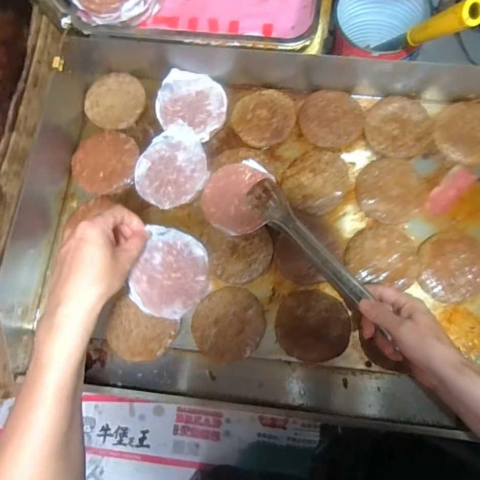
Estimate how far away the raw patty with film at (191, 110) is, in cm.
56.4
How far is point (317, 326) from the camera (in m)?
0.488
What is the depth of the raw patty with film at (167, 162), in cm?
55.3
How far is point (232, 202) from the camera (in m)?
0.520
